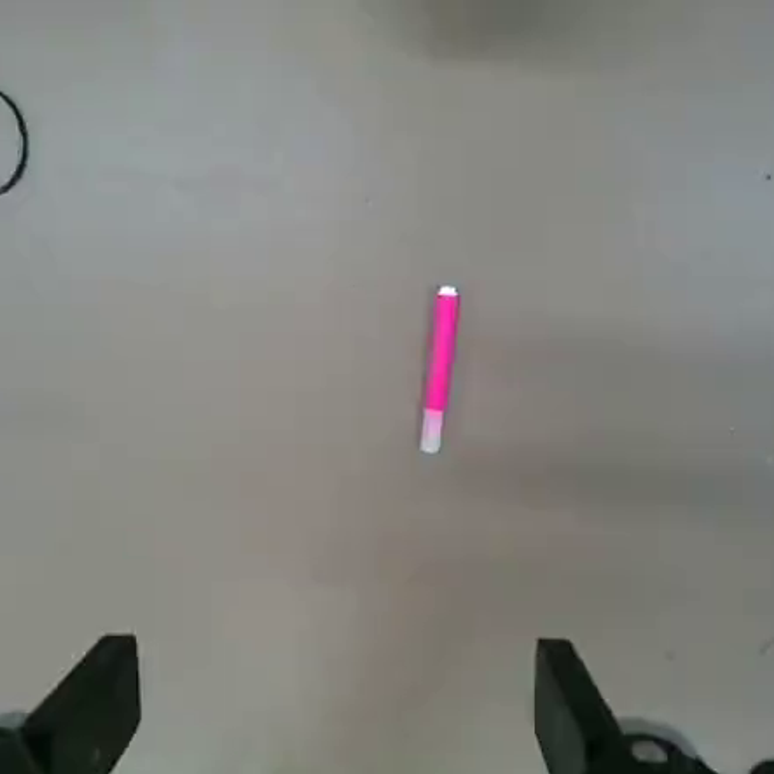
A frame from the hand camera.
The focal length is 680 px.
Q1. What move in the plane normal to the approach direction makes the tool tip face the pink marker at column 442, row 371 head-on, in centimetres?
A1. right by 5.3 centimetres and up by 4.8 centimetres

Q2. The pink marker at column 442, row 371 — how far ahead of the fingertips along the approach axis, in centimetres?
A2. 39.0 centimetres

